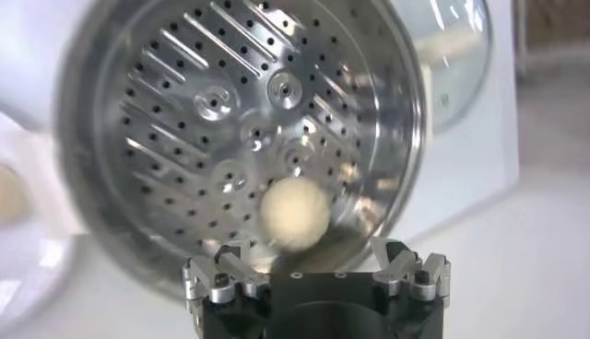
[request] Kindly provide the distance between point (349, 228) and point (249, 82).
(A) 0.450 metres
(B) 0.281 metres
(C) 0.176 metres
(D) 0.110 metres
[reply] C
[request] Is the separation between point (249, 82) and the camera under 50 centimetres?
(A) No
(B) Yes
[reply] B
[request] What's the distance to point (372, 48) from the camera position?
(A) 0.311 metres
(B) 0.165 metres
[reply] A
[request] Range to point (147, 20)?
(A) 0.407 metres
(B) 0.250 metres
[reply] B
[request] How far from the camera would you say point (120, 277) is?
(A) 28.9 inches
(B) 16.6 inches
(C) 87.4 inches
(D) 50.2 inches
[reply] B
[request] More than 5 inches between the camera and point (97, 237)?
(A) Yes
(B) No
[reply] A
